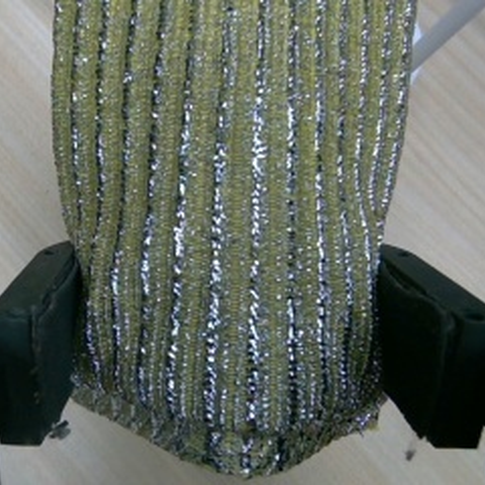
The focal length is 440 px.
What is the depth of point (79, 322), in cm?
8.4
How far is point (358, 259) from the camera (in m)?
0.08
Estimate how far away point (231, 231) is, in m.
0.07
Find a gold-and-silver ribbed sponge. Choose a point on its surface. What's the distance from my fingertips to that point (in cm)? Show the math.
Where the fingertips would meet: at (215, 267), depth ≈ 11.2 cm
Gold-and-silver ribbed sponge: at (231, 102), depth ≈ 6.9 cm
Ahead = object depth - fingertip depth = 6.9 - 11.2 = -4.3 cm
Right of the fingertips ≈ -0.1 cm
Down from the fingertips ≈ -2.9 cm
Straight-line distance = √(ahead² + right² + down²) = √((-4.3)² + (-0.1)² + (-2.9)²) = 5.2 cm
